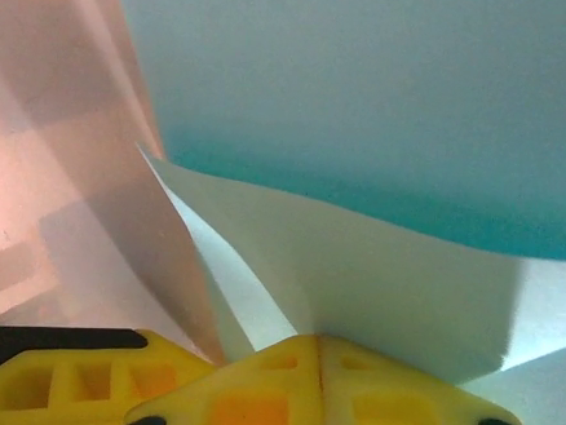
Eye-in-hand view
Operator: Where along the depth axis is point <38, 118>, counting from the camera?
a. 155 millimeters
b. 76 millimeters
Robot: a. 155 millimeters
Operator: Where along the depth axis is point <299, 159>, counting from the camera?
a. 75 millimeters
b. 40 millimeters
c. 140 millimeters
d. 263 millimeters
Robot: a. 75 millimeters
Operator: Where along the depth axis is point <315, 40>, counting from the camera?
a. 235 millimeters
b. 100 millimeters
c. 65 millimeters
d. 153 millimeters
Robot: c. 65 millimeters
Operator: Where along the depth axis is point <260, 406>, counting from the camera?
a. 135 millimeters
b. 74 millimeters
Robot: b. 74 millimeters
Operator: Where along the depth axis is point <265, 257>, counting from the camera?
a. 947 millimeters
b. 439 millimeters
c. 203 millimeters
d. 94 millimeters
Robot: d. 94 millimeters
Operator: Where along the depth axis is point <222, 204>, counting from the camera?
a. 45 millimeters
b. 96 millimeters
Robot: b. 96 millimeters
